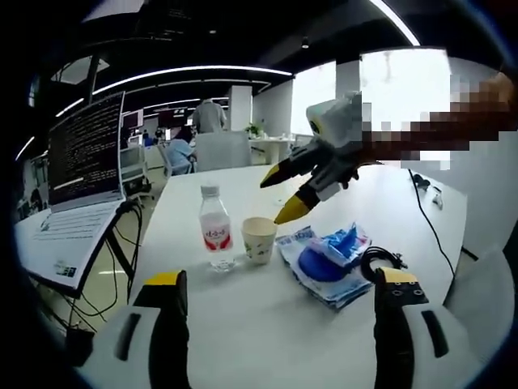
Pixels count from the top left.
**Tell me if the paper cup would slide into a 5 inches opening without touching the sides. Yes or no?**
yes

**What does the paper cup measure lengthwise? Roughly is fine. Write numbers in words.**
four inches

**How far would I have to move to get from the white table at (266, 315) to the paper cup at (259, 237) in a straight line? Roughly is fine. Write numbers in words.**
five inches

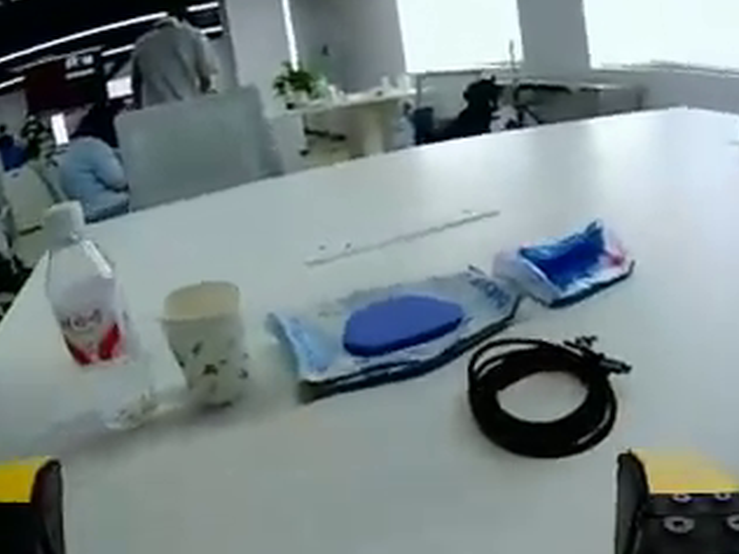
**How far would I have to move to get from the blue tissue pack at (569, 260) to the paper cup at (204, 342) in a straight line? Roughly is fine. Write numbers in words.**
fourteen inches

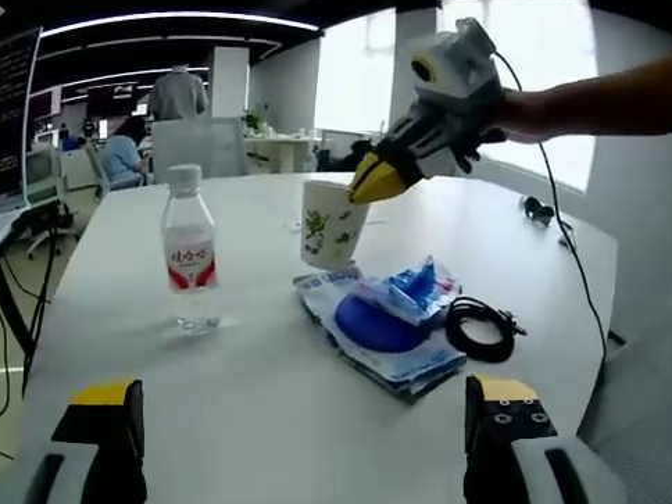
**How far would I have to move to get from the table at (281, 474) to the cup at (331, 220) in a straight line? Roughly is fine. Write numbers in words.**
nine inches

